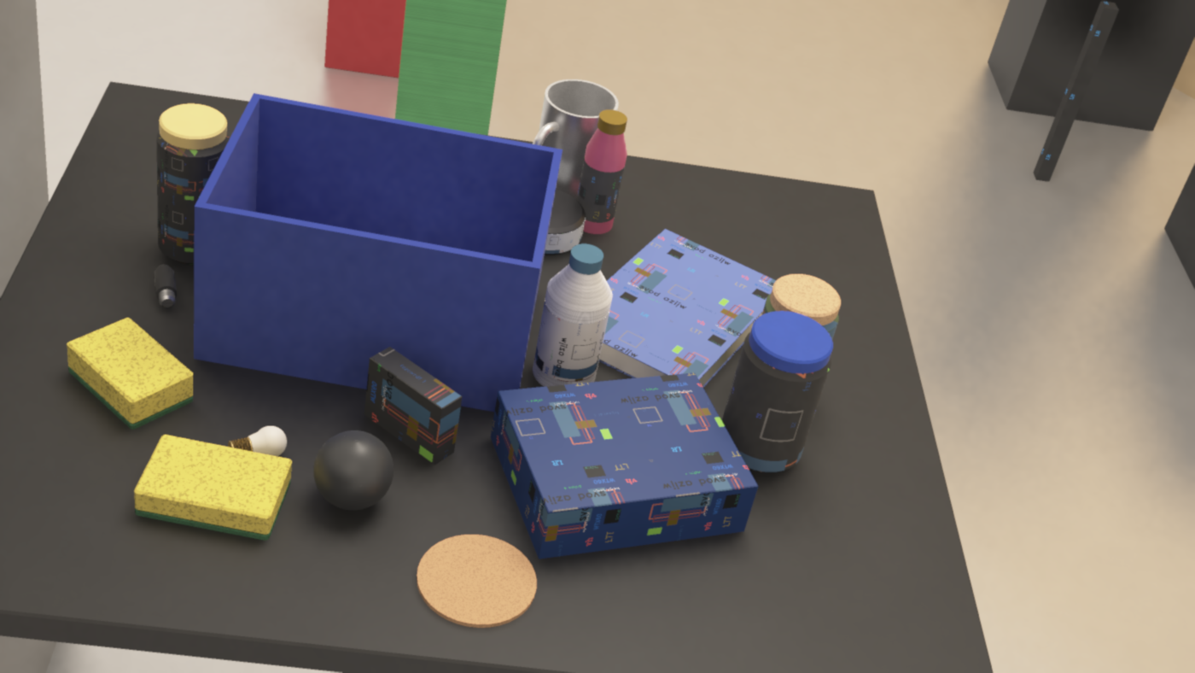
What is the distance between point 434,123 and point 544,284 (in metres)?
1.278

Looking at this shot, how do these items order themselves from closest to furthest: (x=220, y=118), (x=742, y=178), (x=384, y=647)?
(x=384, y=647), (x=220, y=118), (x=742, y=178)

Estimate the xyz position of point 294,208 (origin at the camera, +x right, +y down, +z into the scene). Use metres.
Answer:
(-0.303, -0.128, 1.561)

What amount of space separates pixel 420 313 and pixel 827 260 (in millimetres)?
547

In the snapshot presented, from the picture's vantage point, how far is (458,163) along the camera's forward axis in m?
1.514

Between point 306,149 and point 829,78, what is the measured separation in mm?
2707

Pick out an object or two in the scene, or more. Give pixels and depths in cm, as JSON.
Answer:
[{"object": "jar", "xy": [778, 389], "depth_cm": 137.7}, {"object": "bottle", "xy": [603, 172], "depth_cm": 165.5}]

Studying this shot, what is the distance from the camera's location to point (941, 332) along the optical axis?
322.6 cm

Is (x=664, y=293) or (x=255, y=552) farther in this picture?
(x=664, y=293)

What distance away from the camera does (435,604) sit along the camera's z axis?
4.103 feet

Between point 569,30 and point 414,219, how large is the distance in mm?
2538

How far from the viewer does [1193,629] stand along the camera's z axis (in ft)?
8.737

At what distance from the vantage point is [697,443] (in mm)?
1374

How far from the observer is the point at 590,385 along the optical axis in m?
1.412

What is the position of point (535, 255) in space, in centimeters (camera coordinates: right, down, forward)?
(-5.4, -7.0, 136.0)

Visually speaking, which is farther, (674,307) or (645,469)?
(674,307)

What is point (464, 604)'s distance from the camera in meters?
1.256

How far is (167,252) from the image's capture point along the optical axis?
5.044ft
